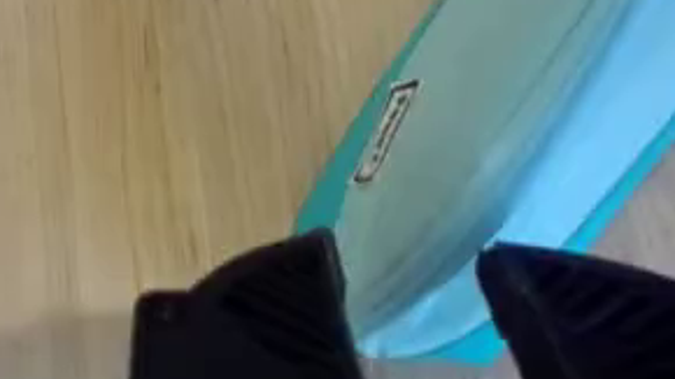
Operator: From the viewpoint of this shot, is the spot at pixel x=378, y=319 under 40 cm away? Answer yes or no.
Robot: yes
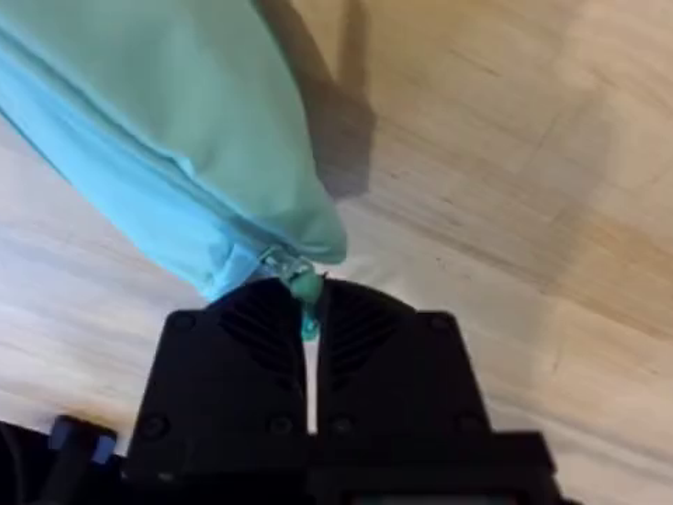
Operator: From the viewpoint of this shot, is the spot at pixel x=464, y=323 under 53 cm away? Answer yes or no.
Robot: yes
